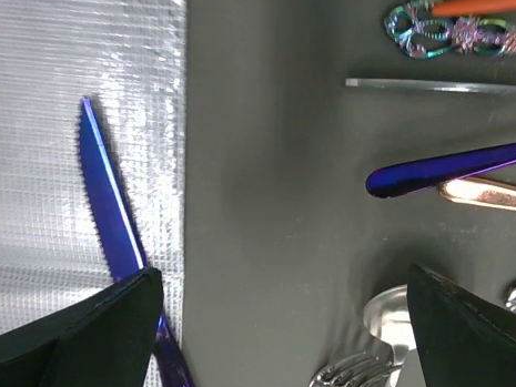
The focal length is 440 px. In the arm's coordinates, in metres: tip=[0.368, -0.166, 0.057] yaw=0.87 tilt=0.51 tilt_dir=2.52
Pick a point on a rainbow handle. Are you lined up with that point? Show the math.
Rainbow handle: pixel (496, 39)
Where the gripper would land: (287, 234)
Offset right in the picture ~ 0.072 m
Offset up in the picture ~ 0.076 m
Picture right, in the arm's axes = (cos(yaw), sin(yaw)) = (cos(0.87), sin(0.87)) = (0.645, 0.764)
Picture up, in the arm's axes = (-sin(yaw), cos(yaw)) = (-0.764, 0.645)
Move = offset right * picture right + offset up * picture up = 0.072 * (0.645, 0.764) + 0.076 * (-0.764, 0.645) = (-0.012, 0.104) m
New position = tip + move = (0.368, -0.166) + (-0.012, 0.104) = (0.356, -0.062) m
Distance to move = sqrt((-0.012)**2 + 0.104**2) = 0.105 m
Lined up (within 0.02 m)? 0.105 >= 0.02, so no
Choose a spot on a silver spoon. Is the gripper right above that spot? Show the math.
Silver spoon: pixel (386, 311)
Where the gripper would land: (287, 234)
Offset right in the picture ~ 0.043 m
Offset up in the picture ~ -0.031 m
Picture right, in the arm's axes = (cos(yaw), sin(yaw)) = (cos(0.87), sin(0.87)) = (0.645, 0.764)
Picture up, in the arm's axes = (-sin(yaw), cos(yaw)) = (-0.764, 0.645)
Move = offset right * picture right + offset up * picture up = 0.043 * (0.645, 0.764) + (-0.031) * (-0.764, 0.645) = (0.051, 0.013) m
New position = tip + move = (0.368, -0.166) + (0.051, 0.013) = (0.419, -0.153) m
Distance to move = sqrt(0.051**2 + 0.013**2) = 0.053 m
Lined up (within 0.02 m)? 0.053 >= 0.02, so no
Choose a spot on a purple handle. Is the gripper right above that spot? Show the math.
Purple handle: pixel (496, 159)
Where the gripper would land: (287, 234)
Offset right in the picture ~ 0.077 m
Offset up in the picture ~ 0.036 m
Picture right, in the arm's axes = (cos(yaw), sin(yaw)) = (cos(0.87), sin(0.87)) = (0.645, 0.764)
Picture up, in the arm's axes = (-sin(yaw), cos(yaw)) = (-0.764, 0.645)
Move = offset right * picture right + offset up * picture up = 0.077 * (0.645, 0.764) + 0.036 * (-0.764, 0.645) = (0.022, 0.082) m
New position = tip + move = (0.368, -0.166) + (0.022, 0.082) = (0.390, -0.084) m
Distance to move = sqrt(0.022**2 + 0.082**2) = 0.085 m
Lined up (within 0.02 m)? 0.085 >= 0.02, so no
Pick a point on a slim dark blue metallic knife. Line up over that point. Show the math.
Slim dark blue metallic knife: pixel (114, 221)
Where the gripper would land: (287, 234)
Offset right in the picture ~ -0.074 m
Offset up in the picture ~ 0.006 m
Picture right, in the arm's axes = (cos(yaw), sin(yaw)) = (cos(0.87), sin(0.87)) = (0.645, 0.764)
Picture up, in the arm's axes = (-sin(yaw), cos(yaw)) = (-0.764, 0.645)
Move = offset right * picture right + offset up * picture up = -0.074 * (0.645, 0.764) + 0.006 * (-0.764, 0.645) = (-0.052, -0.053) m
New position = tip + move = (0.368, -0.166) + (-0.052, -0.053) = (0.316, -0.219) m
Distance to move = sqrt((-0.052)**2 + (-0.053)**2) = 0.074 m
Lined up to begin with (within 0.02 m)? 0.074 >= 0.02, so no
